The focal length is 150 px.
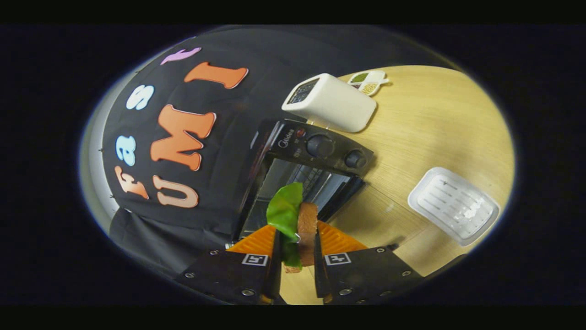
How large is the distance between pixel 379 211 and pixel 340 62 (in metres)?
0.78

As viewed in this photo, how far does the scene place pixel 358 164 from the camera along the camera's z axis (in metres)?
0.23

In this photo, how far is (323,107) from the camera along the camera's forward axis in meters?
0.27

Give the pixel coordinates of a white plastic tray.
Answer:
[453,204]

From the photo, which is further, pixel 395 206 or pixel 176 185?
pixel 176 185

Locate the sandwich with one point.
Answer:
(306, 229)

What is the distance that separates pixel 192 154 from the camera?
0.62 meters

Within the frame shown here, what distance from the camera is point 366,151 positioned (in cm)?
24.5

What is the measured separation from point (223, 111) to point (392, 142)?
25.66 inches

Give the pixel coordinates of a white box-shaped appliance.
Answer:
(332, 103)

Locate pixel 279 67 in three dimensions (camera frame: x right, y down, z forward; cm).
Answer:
(-7.7, -53.1, 51.6)

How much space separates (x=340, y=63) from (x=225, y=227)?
4.447 feet

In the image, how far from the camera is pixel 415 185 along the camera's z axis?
17.4cm

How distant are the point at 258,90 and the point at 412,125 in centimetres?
60.4

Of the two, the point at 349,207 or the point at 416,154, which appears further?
the point at 349,207

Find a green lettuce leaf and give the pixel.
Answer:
(284, 211)

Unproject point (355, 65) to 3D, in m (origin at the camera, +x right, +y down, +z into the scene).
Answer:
(0.308, -0.632, 0.548)

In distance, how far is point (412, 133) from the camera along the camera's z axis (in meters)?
0.20

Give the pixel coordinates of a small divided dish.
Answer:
(367, 81)

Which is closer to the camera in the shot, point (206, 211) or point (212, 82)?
point (212, 82)

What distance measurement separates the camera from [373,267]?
0.183 ft

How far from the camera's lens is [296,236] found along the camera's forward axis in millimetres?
114

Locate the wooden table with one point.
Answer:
(435, 128)
